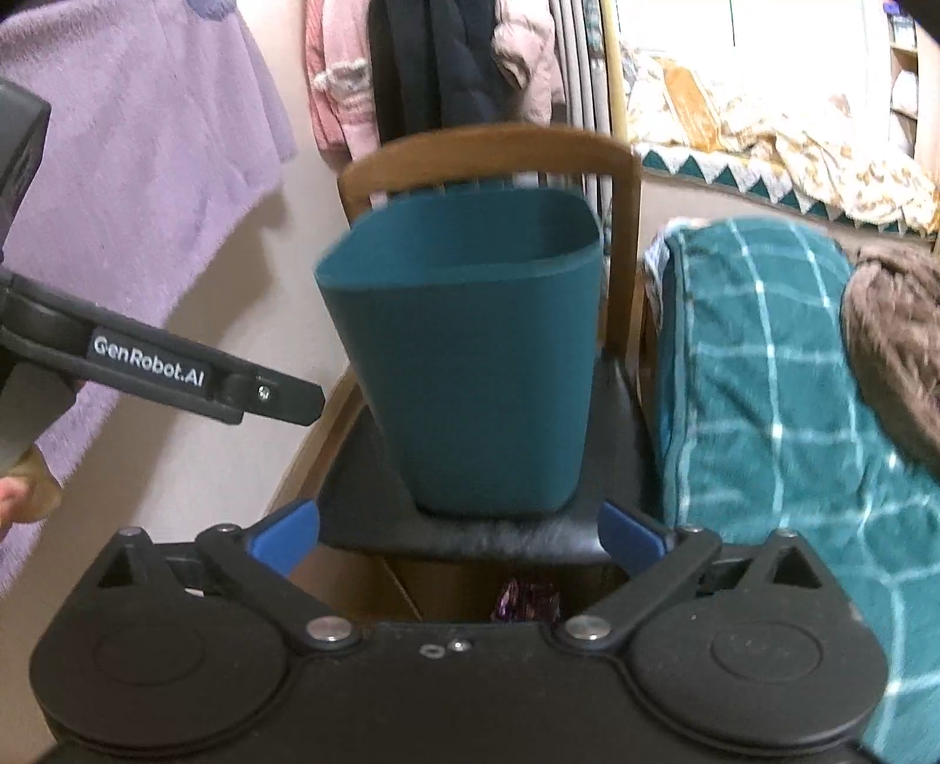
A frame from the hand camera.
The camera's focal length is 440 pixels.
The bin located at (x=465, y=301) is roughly 8 inches across.
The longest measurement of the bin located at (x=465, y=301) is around 14 inches.
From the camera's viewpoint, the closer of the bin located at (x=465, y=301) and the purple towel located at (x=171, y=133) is the bin.
